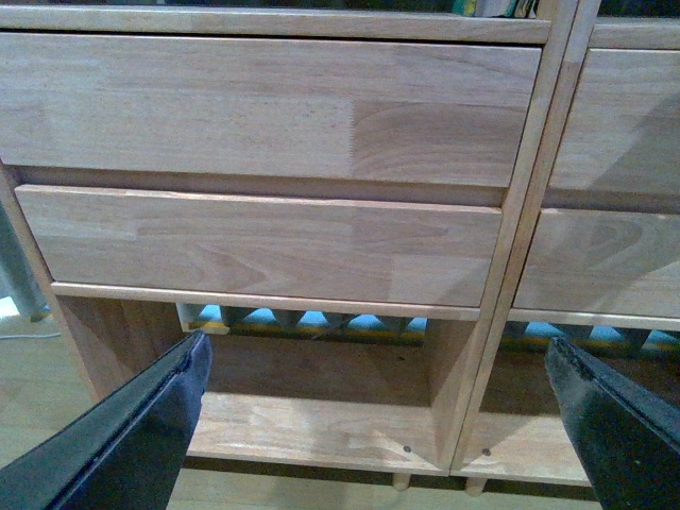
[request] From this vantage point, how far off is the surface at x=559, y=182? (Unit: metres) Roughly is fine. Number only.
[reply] 0.42
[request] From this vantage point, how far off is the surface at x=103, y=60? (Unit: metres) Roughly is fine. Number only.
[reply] 0.38
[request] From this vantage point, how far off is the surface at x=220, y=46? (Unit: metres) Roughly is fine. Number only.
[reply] 0.37
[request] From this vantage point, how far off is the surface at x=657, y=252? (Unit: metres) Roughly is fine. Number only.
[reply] 0.45
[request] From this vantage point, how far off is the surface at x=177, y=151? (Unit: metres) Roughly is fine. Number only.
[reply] 0.42
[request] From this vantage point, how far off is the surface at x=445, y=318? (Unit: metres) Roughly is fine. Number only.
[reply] 0.51
